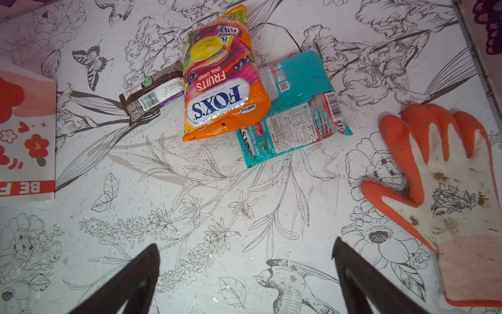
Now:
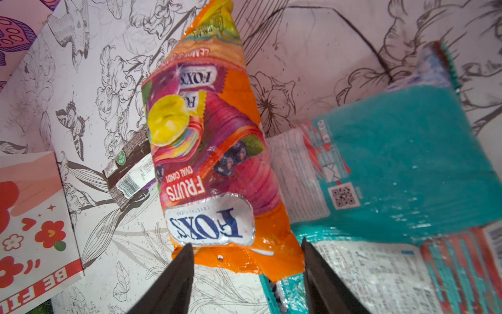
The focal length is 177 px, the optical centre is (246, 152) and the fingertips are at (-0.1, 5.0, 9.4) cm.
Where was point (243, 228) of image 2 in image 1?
[242, 94]
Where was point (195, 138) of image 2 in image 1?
[225, 53]
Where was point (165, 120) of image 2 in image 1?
[207, 46]
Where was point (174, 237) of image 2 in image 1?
[191, 120]
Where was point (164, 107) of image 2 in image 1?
[207, 41]
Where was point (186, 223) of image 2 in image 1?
[207, 102]
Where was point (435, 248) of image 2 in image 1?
[312, 102]
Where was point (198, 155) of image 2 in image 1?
[224, 61]
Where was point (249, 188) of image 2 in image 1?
[248, 75]
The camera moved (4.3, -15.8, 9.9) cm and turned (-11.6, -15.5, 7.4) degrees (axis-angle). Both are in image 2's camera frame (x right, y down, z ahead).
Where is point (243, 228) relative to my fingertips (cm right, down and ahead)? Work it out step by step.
In image 1: (242, 94)
Lens distortion: small
With the camera's turn undone = (242, 94) rotated by (11.6, 15.5, -7.4) degrees = (282, 46)
Shift in y = 46 - 228 = -182 px
Pixels from centre = 46 - 152 = -106 px
Depth = (focal length · move down - pixels from centre · move ahead) / shift = (177 · (-15.8) - (-106) · 9.9) / (-182) = (-2796.6 - (-1049.4)) / (-182) = -1747.2 / (-182) = 9.6 cm
Right of the camera ≈ -0.2 cm
Down from the camera ≈ 3.9 cm
Offset = (right, down, depth) - fingertips = (-0.2, 3.9, 9.6) - (-0.1, 5.0, 9.4) = (-0.1, -1.1, 0.2) cm
Between the fingers? maybe
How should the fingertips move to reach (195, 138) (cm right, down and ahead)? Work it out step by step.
In image 1: (225, 53)
Lens distortion: small, but non-square pixels can throw off triangulation
Estimated depth ≈ 10.8 cm
Right of the camera = (x - centre x) · depth / focal length = (195 - 246) · 10.8 / 177 = -3.1 cm
Down from the camera = (y - centre y) · depth / focal length = (138 - 152) · 10.8 / 177 = -0.9 cm
Offset = (right, down, depth) - fingertips = (-3.1, -0.9, 10.8) - (-0.1, 5.0, 9.4) = (-3.0, -5.9, 1.4) cm
Between the fingers? no
